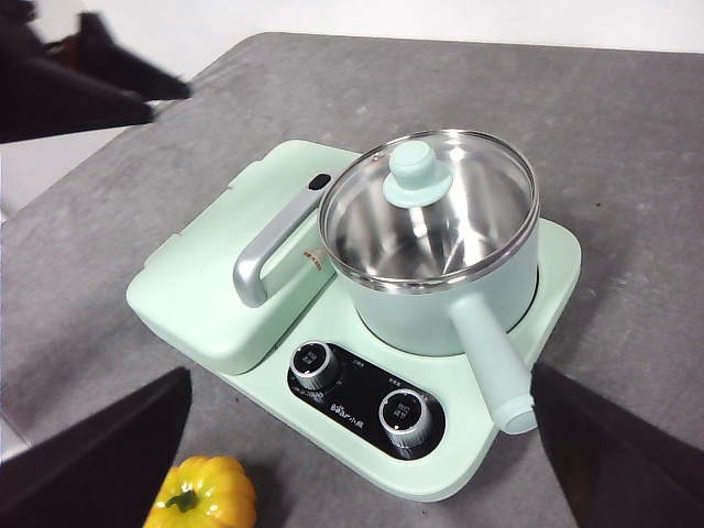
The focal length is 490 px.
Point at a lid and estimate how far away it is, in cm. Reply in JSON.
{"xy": [436, 206], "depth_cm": 34.5}
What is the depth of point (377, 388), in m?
0.366
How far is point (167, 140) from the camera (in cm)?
83.4
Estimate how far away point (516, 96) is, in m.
0.658
